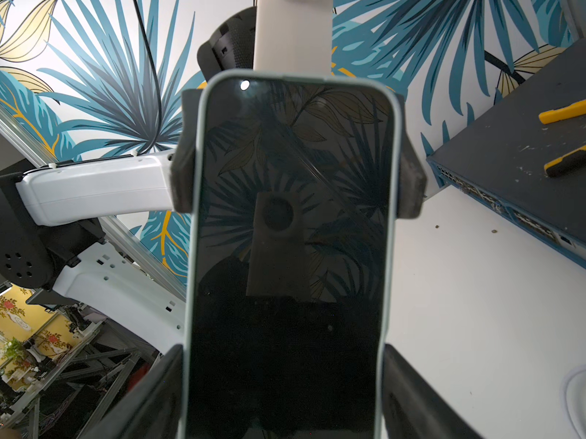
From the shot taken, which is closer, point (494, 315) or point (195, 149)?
point (195, 149)

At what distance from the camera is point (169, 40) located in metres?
0.48

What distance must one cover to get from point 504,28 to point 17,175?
2.509 feet

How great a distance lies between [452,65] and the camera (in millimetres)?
493

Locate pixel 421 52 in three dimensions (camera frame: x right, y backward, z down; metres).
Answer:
(0.246, -0.484, -0.300)

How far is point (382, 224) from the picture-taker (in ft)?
0.29

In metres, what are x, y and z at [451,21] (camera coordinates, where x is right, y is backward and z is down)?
(0.290, -0.464, -0.340)

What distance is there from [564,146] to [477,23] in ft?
0.94

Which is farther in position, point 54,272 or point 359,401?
point 54,272

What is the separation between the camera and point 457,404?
0.25 meters

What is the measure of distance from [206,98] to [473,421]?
31.9 centimetres

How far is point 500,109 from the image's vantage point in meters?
0.47

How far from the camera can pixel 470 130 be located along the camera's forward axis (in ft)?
1.63

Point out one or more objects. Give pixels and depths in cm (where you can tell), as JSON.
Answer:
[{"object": "thin white charging cable", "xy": [581, 370]}, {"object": "pale blue-green soft case", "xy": [390, 252]}, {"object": "dark grey network switch", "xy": [544, 171], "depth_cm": 31.9}]

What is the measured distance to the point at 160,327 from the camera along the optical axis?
31.8 centimetres

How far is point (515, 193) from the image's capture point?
327mm

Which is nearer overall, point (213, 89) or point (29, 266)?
point (213, 89)
